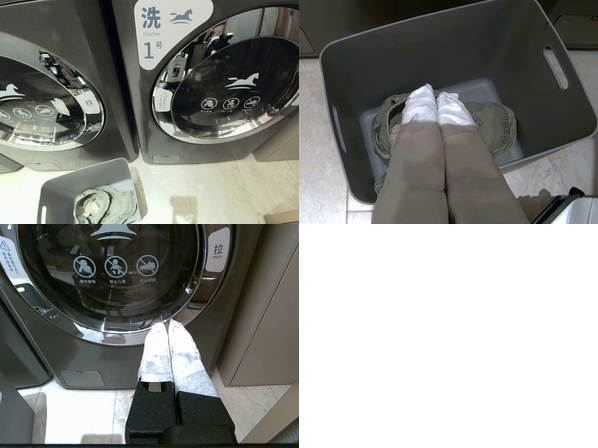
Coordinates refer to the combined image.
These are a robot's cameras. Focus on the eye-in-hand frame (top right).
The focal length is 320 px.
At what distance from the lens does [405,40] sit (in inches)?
21.94

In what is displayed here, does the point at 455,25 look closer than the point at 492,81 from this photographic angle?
Yes

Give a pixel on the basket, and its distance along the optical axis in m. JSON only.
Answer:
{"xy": [466, 47], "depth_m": 0.660}

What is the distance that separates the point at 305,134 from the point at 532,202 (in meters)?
0.53

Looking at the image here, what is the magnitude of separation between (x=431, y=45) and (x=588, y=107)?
282mm

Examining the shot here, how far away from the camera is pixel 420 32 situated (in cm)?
55.5

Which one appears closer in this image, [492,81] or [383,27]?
[383,27]

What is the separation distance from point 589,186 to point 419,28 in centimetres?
52.1

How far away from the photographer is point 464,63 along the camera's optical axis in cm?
71.6

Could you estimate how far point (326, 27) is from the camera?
656 millimetres

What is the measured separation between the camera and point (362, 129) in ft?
2.37

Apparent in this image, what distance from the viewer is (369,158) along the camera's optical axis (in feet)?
2.32

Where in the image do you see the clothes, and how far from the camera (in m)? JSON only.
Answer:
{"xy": [502, 124], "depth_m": 0.737}

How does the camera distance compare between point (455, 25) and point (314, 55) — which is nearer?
point (455, 25)

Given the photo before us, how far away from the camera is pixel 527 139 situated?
0.73 meters

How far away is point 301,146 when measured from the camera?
708 millimetres

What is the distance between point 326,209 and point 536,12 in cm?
56.1

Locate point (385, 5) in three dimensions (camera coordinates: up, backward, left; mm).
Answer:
(211, -631, 125)

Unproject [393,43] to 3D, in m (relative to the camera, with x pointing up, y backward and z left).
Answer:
(0.118, -0.549, 0.095)
